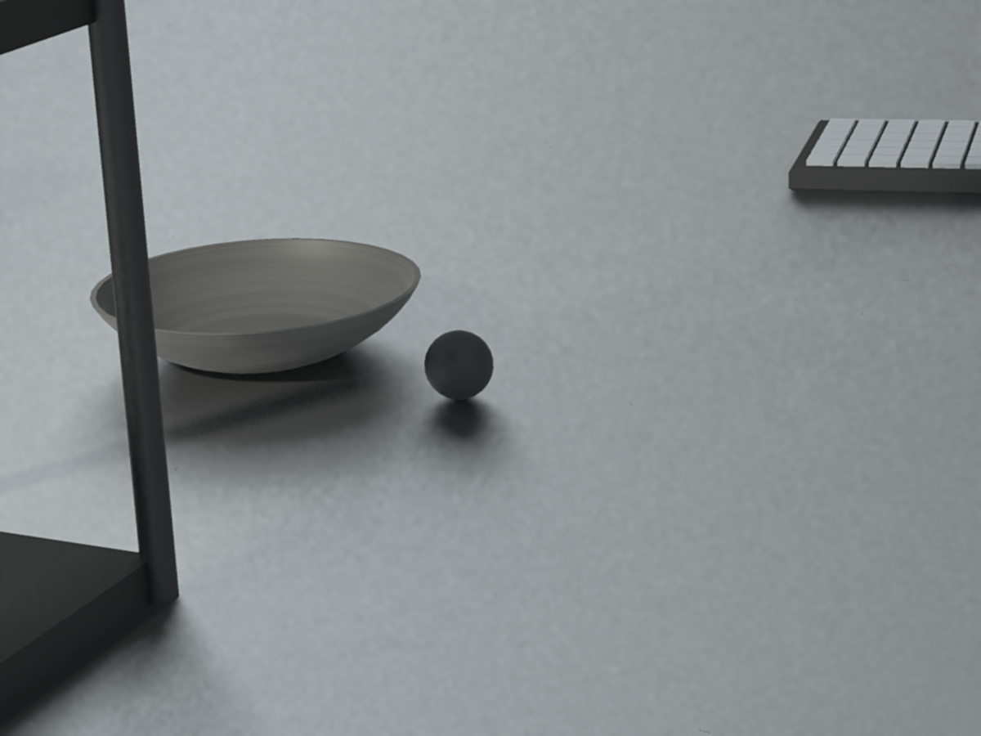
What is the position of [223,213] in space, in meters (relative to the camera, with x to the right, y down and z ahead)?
(-0.163, -0.095, 1.560)

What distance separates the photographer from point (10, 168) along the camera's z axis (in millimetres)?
1692

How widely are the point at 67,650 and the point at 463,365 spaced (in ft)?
0.993

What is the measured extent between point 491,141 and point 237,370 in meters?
0.498

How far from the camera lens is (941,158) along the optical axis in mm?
1539

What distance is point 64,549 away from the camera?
1.012 m

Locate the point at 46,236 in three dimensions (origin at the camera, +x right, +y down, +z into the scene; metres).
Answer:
(-0.266, -0.079, 1.527)

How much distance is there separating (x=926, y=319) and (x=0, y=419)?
46.6 cm

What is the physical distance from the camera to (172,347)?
123.0cm

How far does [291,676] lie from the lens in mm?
933

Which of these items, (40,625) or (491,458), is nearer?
(40,625)

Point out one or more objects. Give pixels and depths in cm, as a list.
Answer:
- ball [459, 365]: 119.5 cm

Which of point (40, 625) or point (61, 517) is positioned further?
point (61, 517)

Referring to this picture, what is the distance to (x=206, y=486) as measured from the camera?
1.120 m

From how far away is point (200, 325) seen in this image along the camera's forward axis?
4.364ft

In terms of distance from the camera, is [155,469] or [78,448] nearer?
[155,469]

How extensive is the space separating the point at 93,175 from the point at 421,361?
0.470 metres

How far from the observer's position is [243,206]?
157.3 cm
